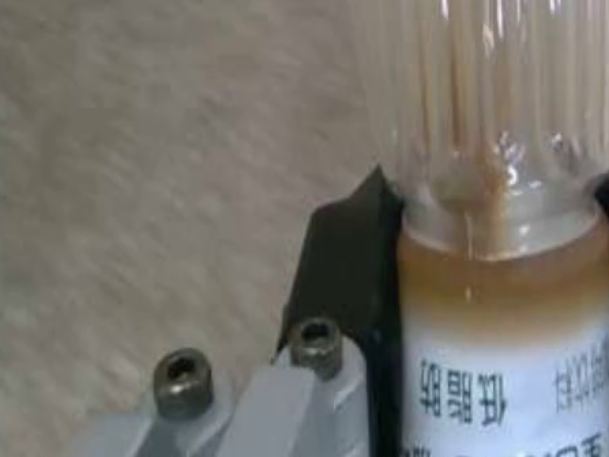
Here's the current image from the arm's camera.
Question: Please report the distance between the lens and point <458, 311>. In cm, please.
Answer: Maybe 9.8 cm.

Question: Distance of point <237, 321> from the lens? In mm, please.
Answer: 175 mm from the camera.

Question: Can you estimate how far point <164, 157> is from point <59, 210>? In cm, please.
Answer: It's about 2.8 cm.

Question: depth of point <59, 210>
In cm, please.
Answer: About 17.8 cm.

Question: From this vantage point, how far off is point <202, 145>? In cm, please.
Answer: Looks like 17.1 cm.

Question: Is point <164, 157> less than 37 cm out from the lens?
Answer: Yep.

